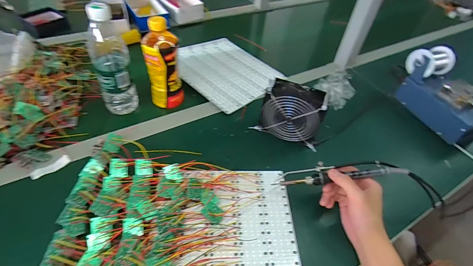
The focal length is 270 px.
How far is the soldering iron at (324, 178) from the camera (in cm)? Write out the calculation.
Edges: (275, 184), (405, 168)
True span across the view ≈ 22.3 cm
Span in the image = √((405 − 275)² + (184 − 168)²) = 131 px
Depth = focal length × true span / span in the image = 270 × 22.3 / 131 = 46.0 cm
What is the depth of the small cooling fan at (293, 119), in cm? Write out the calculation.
Edges: (248, 127), (315, 151)
True span across the view ≈ 14.3 cm
Span in the image = √((315 − 248)² + (151 − 127)²) = 71 px
Depth = focal length × true span / span in the image = 270 × 14.3 / 71 = 54.4 cm
